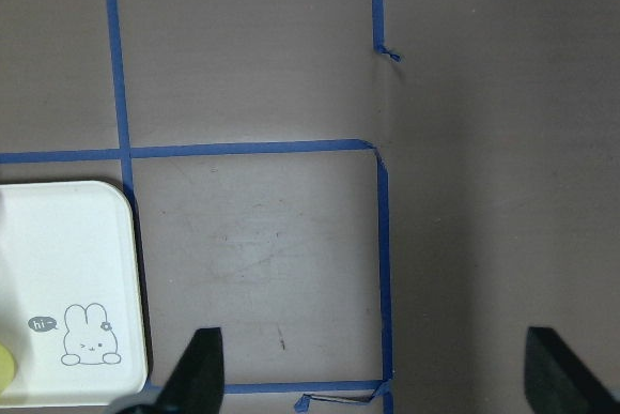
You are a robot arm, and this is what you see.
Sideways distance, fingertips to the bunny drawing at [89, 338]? It's 26.2 centimetres left.
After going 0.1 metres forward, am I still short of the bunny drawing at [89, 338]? Yes
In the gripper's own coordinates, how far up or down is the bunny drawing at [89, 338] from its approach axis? You'd move 15.5 centimetres down.
